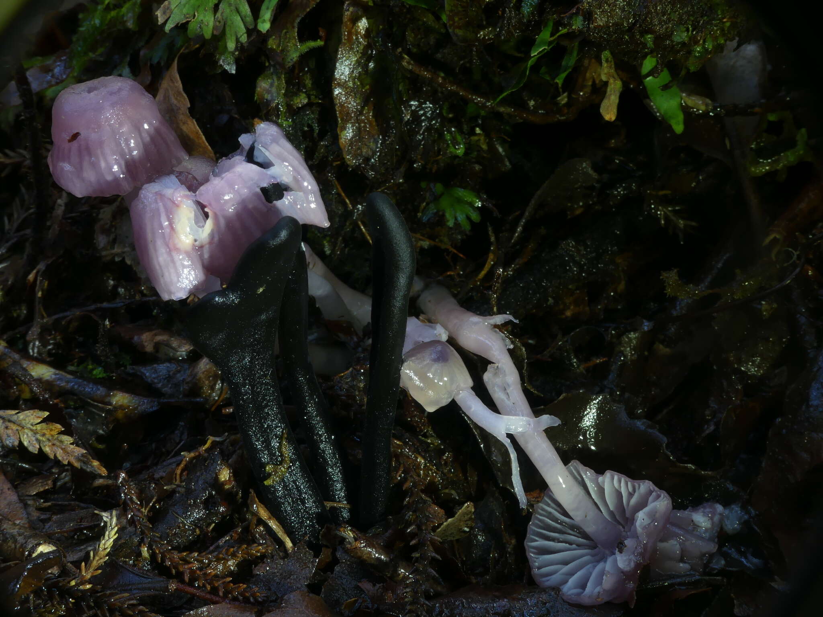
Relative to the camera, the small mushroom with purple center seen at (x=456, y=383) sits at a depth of 5 in.
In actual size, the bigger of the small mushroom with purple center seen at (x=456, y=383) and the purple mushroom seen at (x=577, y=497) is the purple mushroom.
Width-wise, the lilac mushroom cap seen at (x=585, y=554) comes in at 1 in.
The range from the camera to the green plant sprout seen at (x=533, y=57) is 5 in.
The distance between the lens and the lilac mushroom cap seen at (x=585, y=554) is 5 in.
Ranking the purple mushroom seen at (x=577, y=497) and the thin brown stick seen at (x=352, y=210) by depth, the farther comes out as the thin brown stick.
